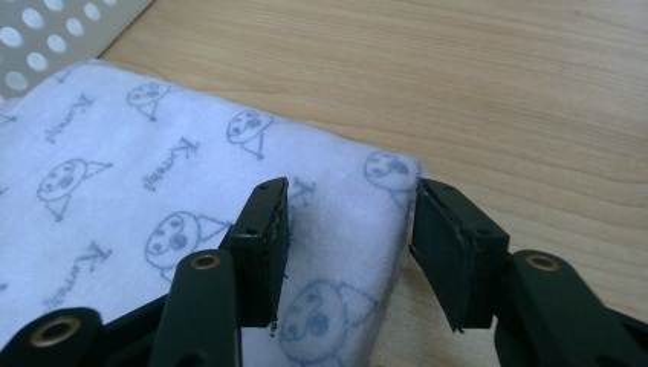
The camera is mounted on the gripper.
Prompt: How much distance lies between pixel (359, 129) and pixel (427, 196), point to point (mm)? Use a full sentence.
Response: The straight-line distance between pixel (359, 129) and pixel (427, 196) is 69 millimetres.

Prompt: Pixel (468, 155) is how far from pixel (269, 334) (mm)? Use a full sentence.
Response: The estimated distance from pixel (468, 155) to pixel (269, 334) is 104 millimetres.

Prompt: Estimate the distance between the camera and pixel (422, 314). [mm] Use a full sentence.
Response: The camera is separated from pixel (422, 314) by 111 millimetres.

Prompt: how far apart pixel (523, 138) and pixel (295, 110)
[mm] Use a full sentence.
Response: A straight line from pixel (523, 138) to pixel (295, 110) would be 102 millimetres long.

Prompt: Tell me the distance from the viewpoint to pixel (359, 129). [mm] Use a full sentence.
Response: The depth at pixel (359, 129) is 153 millimetres.

